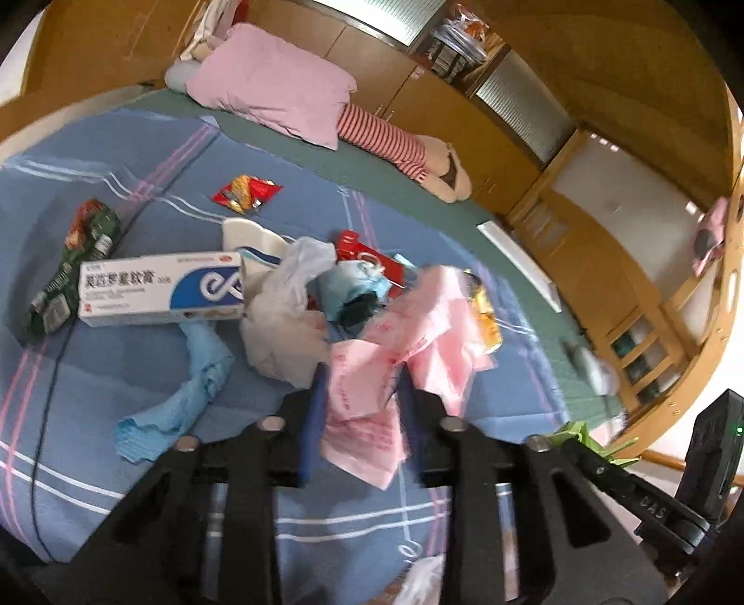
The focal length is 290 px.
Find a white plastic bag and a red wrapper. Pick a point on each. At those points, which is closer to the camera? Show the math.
White plastic bag: at (284, 316), depth ≈ 19.9 cm
Red wrapper: at (244, 193), depth ≈ 33.2 cm
Comparison: 19.9 < 33.2
Answer: white plastic bag
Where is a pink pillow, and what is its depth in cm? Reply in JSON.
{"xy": [274, 84], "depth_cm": 61.5}
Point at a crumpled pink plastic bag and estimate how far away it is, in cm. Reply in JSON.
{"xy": [357, 419], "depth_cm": 11.3}
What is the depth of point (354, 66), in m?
0.99
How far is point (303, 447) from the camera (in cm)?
6.8
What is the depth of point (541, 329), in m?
0.69
